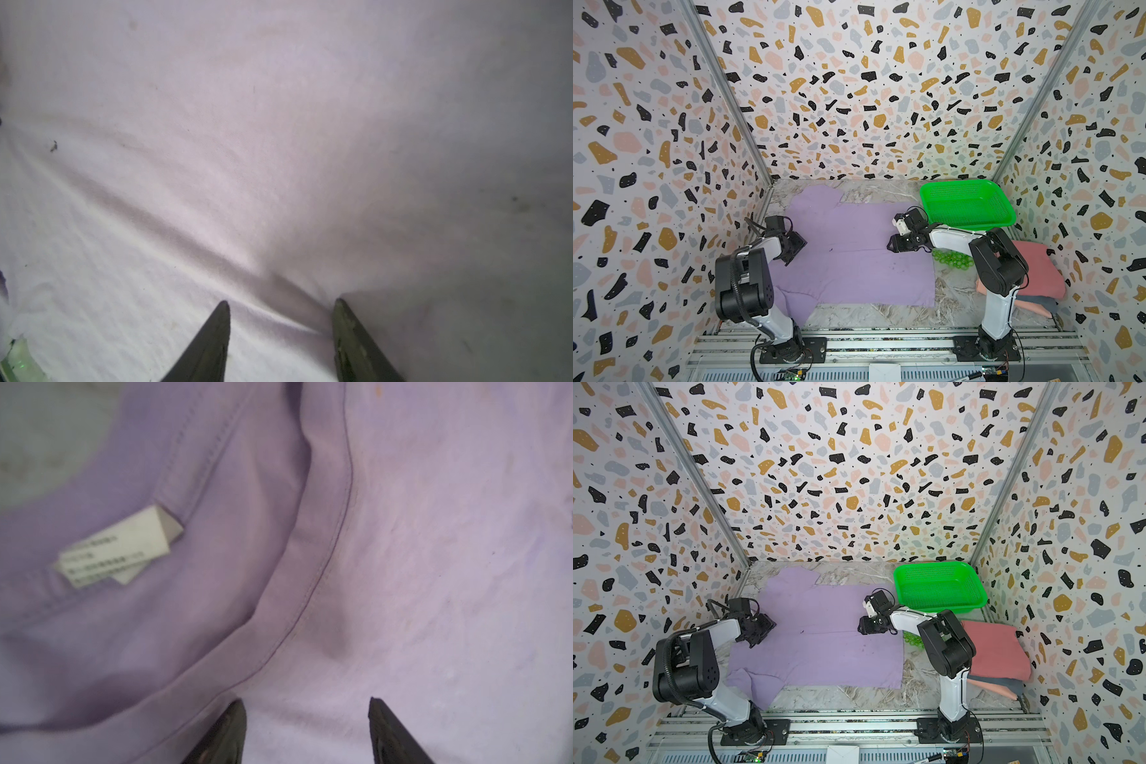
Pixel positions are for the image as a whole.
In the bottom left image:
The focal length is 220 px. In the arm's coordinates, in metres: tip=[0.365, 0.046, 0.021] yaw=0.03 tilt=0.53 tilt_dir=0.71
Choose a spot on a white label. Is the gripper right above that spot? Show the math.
White label: at (118, 550)
Where the gripper would land: (291, 696)
Error right in the picture ~ -0.058 m
Error up in the picture ~ 0.065 m
Picture right, in the arm's axes = (cos(yaw), sin(yaw)) = (cos(0.03), sin(0.03)) = (1.000, 0.030)
Picture up, in the arm's axes = (-sin(yaw), cos(yaw)) = (-0.030, 1.000)
Move = error right * picture right + error up * picture up = -0.058 * (1.000, 0.030) + 0.065 * (-0.030, 1.000) = (-0.060, 0.063) m
Target = tip + move = (0.365, 0.046) + (-0.060, 0.063) = (0.305, 0.109) m
Length of the move = sqrt((-0.060)**2 + 0.063**2) = 0.087 m
Lined up (within 0.02 m)? 0.087 >= 0.02, so no
